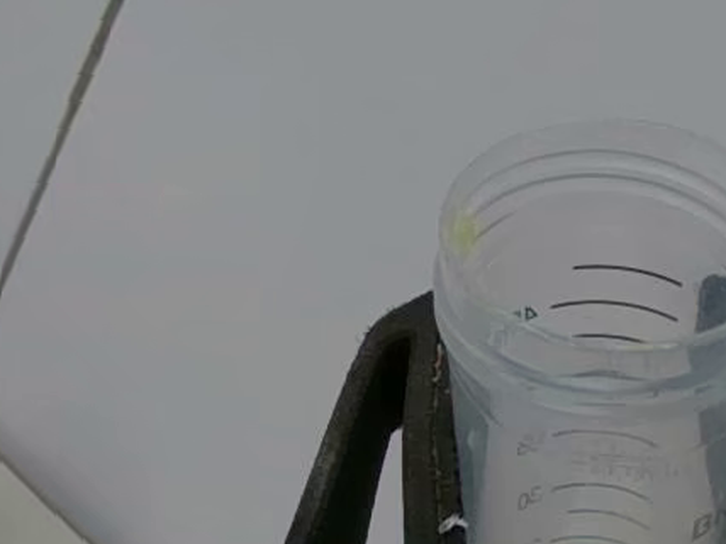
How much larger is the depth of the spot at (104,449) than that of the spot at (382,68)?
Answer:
9.4 centimeters
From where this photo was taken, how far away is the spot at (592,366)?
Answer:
13.4 centimeters
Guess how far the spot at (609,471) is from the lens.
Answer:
14.1 centimeters
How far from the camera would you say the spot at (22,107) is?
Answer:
43.9 centimeters
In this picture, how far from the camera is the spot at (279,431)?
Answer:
41.2 centimeters
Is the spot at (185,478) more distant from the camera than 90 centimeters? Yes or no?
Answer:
no
